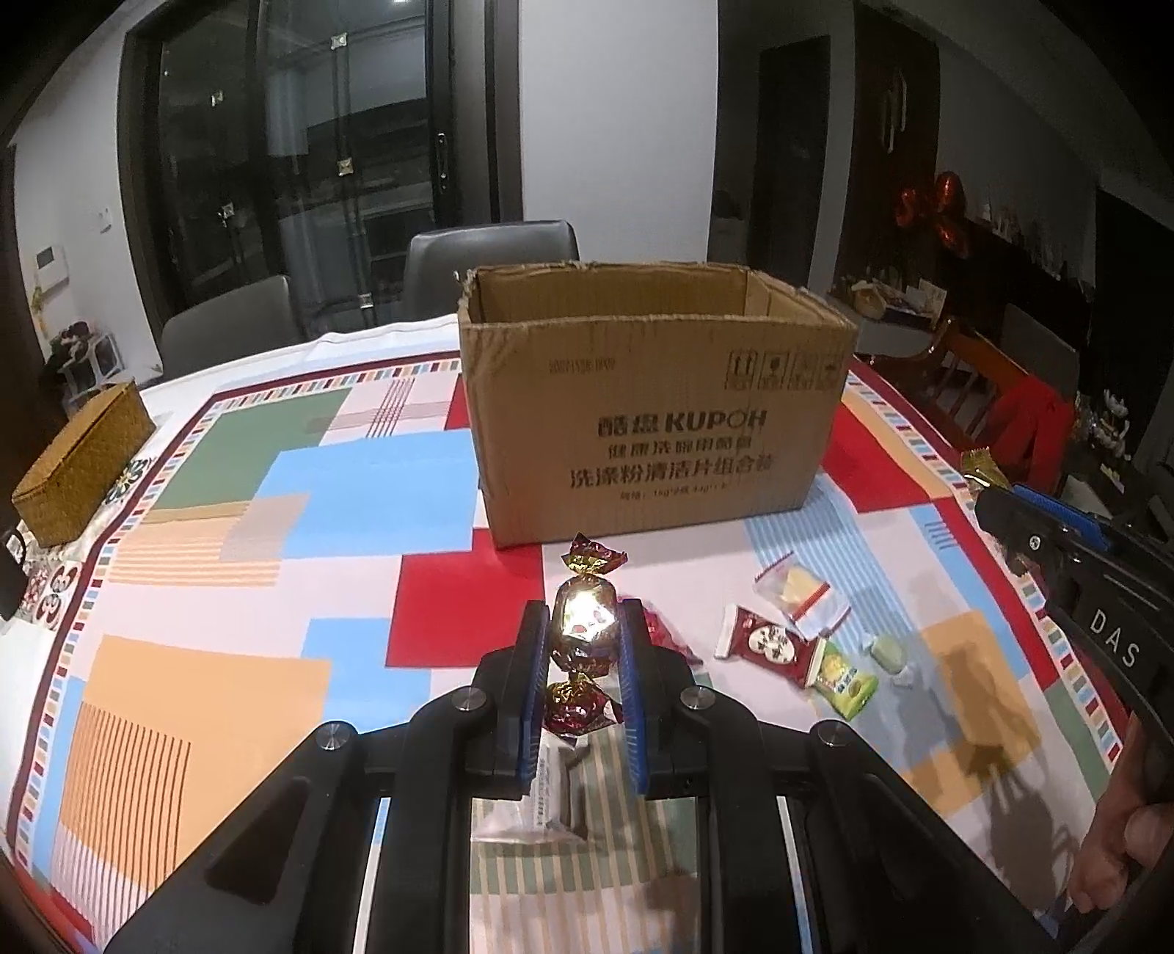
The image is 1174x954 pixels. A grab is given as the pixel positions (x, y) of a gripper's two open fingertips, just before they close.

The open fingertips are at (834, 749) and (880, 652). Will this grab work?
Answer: No

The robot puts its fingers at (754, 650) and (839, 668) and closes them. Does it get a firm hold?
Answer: No

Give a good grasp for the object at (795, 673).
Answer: [[779, 698], [812, 625]]

